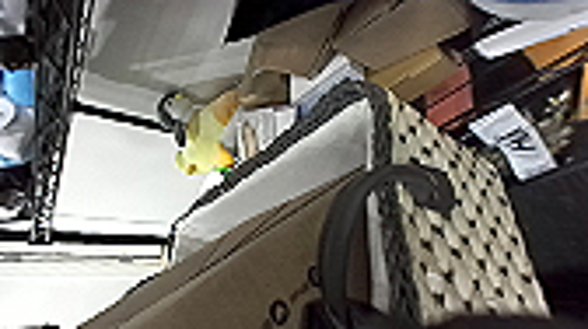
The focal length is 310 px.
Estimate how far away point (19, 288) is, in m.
2.304
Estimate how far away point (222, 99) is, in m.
0.780
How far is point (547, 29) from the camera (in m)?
0.259
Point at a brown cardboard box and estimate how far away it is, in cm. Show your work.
Location: (390, 29)
Opposite edges: (337, 35), (449, 35)
Apparent size = 449 - 337 = 112 px
Real size ≈ 13.7 cm
Depth = focal length * real size / apparent size = 310 * 13.7 / 112 = 37.9 cm
